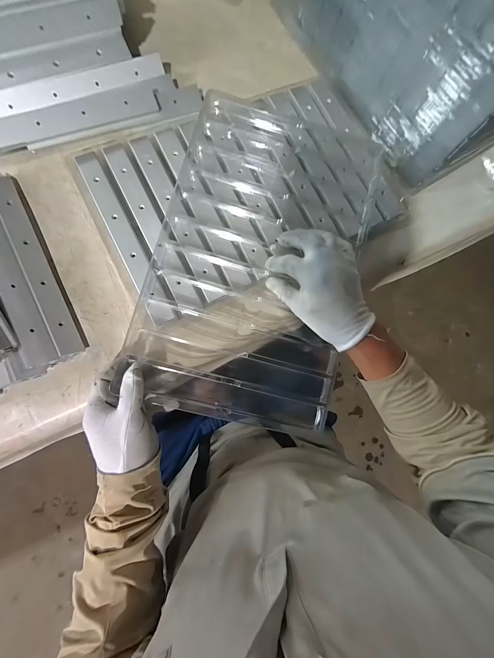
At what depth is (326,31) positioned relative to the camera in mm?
371

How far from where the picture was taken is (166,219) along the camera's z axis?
13.25 inches

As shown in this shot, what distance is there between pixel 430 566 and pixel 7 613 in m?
1.277

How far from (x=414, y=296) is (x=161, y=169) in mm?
1207

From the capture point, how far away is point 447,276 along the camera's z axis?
3.793 ft

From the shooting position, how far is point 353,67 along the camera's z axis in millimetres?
370

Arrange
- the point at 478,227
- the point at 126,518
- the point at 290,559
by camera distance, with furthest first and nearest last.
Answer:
the point at 478,227
the point at 126,518
the point at 290,559

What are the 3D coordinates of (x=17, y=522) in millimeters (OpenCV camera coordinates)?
(-775, 654, 819)

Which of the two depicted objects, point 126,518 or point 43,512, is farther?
point 43,512

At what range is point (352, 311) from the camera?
0.921 feet

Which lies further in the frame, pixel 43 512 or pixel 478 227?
pixel 43 512

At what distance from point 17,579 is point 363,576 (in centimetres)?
120.6

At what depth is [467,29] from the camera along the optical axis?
0.268m

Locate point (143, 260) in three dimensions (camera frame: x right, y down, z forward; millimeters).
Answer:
(-140, -93, 329)

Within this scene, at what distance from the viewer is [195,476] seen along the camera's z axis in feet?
1.226

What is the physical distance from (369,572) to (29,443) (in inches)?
15.55

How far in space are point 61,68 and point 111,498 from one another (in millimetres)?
543

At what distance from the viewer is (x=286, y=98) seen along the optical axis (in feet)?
1.263

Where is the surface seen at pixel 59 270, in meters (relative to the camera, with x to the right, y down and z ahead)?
(-0.257, -0.080, 0.334)

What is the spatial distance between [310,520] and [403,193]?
501 millimetres

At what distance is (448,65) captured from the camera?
0.294m

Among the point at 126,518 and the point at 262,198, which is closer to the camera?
the point at 126,518

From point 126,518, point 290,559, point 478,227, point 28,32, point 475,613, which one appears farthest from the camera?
point 478,227
